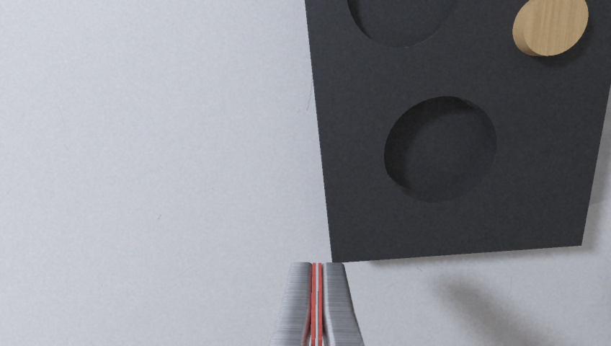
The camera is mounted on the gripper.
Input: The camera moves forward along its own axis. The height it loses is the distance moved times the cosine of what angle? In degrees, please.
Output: 19°
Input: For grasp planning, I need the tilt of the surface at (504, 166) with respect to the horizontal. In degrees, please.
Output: 0°
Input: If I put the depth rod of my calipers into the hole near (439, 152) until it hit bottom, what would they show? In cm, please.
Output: 1.2 cm
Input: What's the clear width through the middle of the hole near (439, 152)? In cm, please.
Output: 4.7 cm
